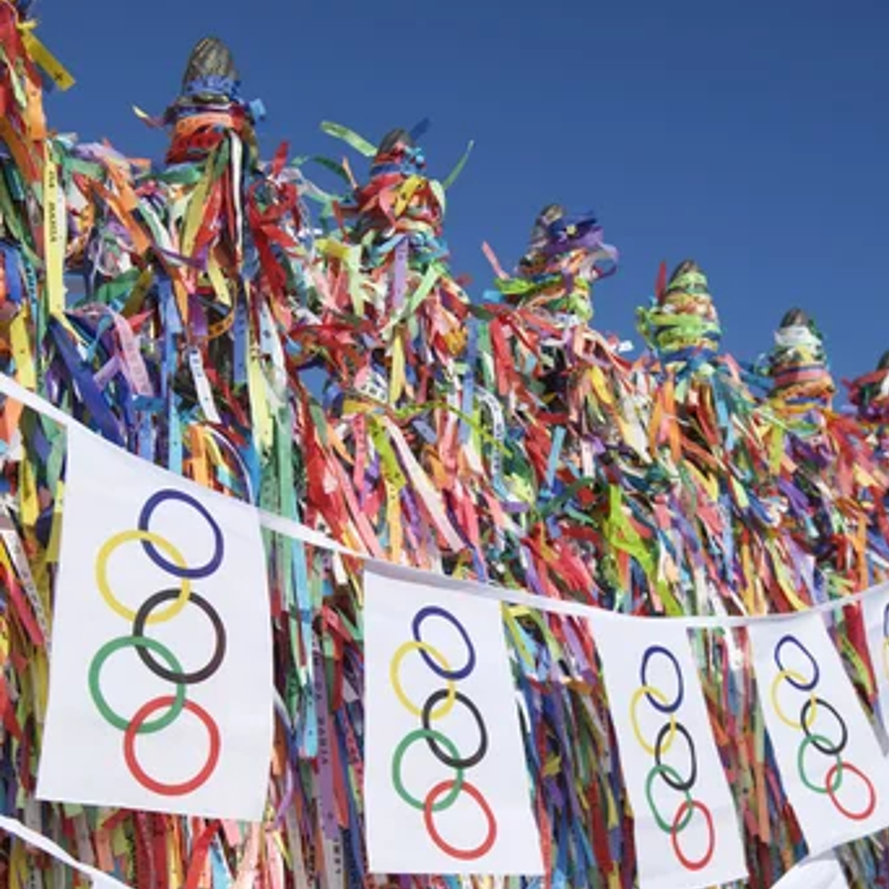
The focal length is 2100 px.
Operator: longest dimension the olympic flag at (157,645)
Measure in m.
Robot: 0.21
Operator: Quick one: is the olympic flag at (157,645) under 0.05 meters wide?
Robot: No.
